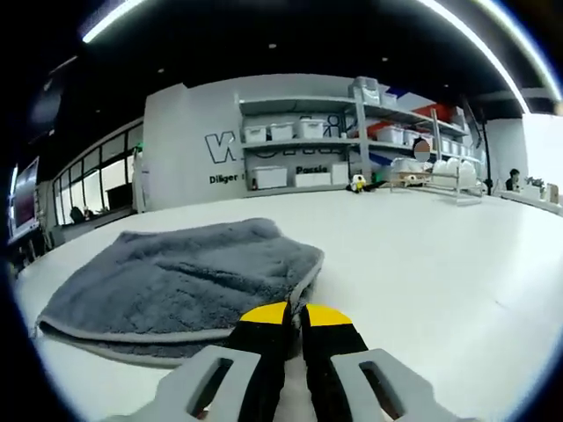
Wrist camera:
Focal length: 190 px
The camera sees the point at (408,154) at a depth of 2.64 metres.
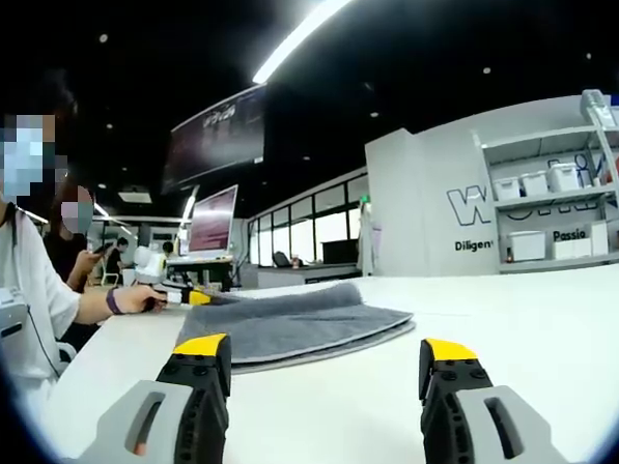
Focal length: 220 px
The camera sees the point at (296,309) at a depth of 0.40 metres.
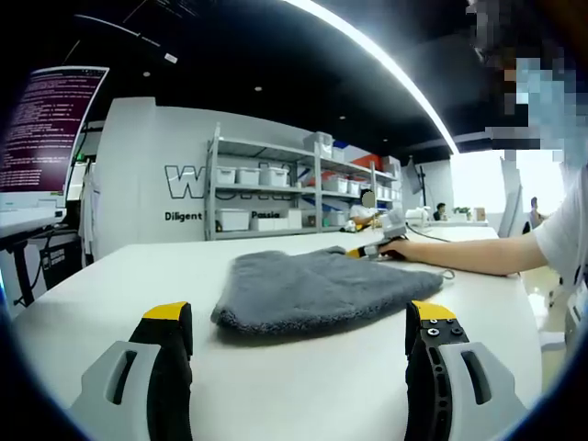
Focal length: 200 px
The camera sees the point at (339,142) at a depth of 4.17 metres.
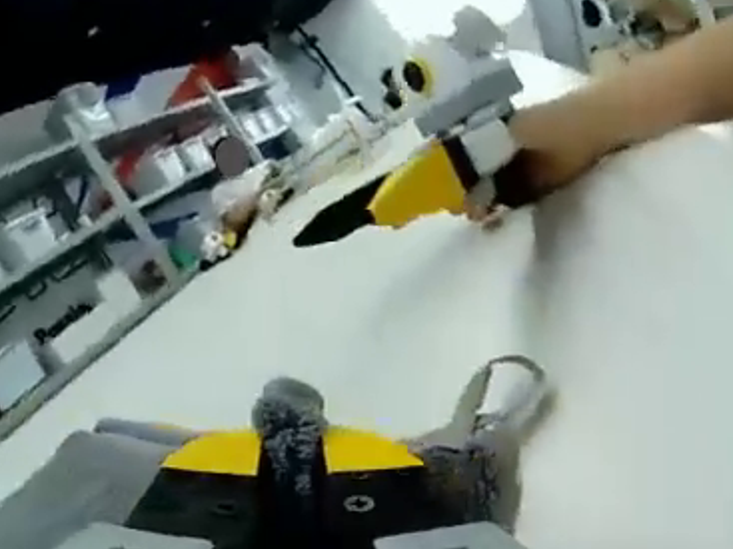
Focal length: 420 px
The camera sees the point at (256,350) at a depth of 0.37 metres.
